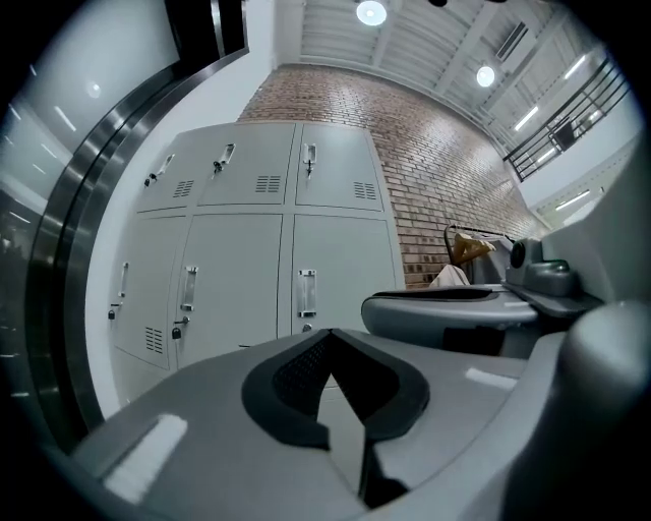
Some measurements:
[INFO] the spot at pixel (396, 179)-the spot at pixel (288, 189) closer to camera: The spot at pixel (288, 189)
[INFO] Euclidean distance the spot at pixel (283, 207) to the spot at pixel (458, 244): 953 millimeters
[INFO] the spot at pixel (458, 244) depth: 734 millimeters
